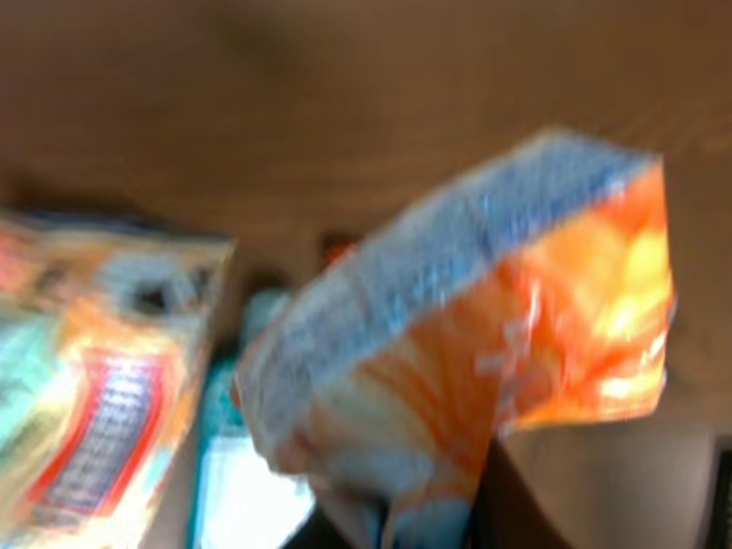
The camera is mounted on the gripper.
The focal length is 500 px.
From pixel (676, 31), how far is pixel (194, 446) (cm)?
Best guess: 54.2 centimetres.
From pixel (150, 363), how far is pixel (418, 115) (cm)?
Best guess: 23.7 centimetres.
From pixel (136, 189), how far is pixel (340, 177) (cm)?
Best guess: 12.1 centimetres.
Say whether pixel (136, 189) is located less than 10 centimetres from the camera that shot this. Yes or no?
no
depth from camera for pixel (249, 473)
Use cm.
Looks like 27.0 centimetres.
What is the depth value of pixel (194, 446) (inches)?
Roughly 11.0 inches.
